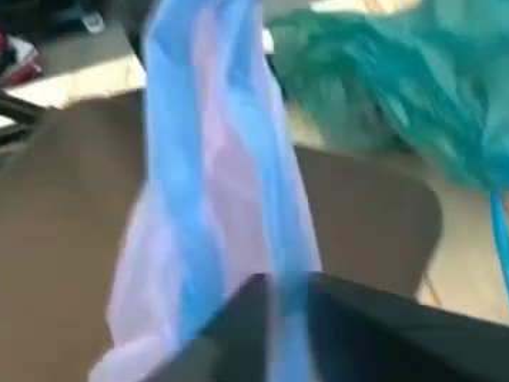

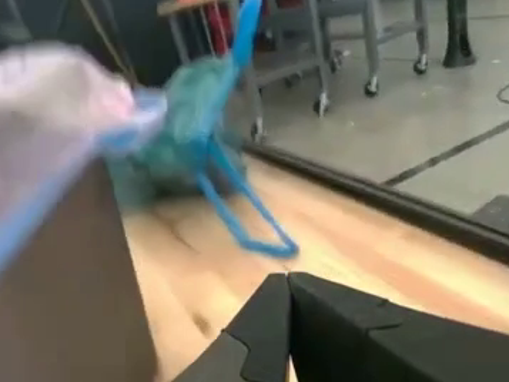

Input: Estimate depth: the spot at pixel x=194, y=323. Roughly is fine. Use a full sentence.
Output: Judging by eye, the spot at pixel x=194, y=323 is 0.40 meters from the camera.
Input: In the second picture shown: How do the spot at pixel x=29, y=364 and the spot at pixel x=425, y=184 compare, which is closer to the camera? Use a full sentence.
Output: Comparing the spot at pixel x=29, y=364 with the spot at pixel x=425, y=184, the nearer to the camera is the spot at pixel x=29, y=364.
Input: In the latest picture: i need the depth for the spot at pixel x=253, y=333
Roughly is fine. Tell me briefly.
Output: The depth of the spot at pixel x=253, y=333 is 0.07 meters.
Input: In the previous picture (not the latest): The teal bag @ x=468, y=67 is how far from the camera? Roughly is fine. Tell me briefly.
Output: The depth at the teal bag @ x=468, y=67 is 0.36 meters.
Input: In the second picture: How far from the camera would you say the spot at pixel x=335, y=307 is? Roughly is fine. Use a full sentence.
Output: The distance between the lens and the spot at pixel x=335, y=307 is 0.08 meters.
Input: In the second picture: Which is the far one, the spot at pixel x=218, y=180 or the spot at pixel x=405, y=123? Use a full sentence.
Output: Seen from the camera, of the spot at pixel x=218, y=180 and the spot at pixel x=405, y=123 the further one is the spot at pixel x=405, y=123.
